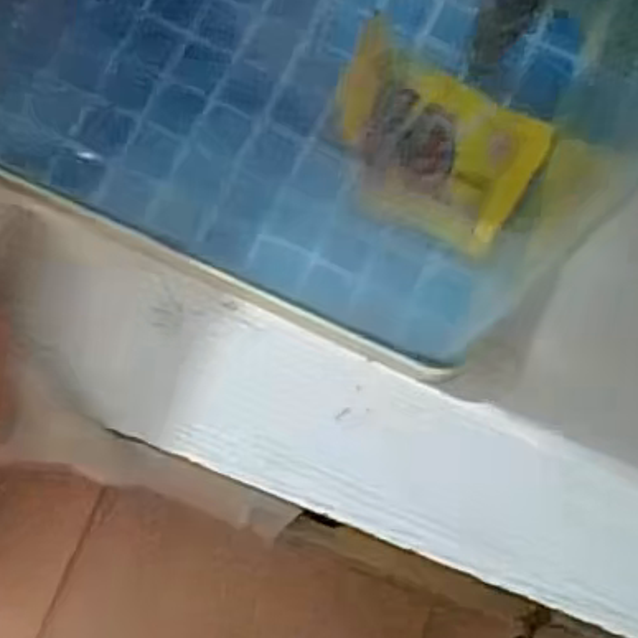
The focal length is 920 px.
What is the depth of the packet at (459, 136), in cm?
46.6
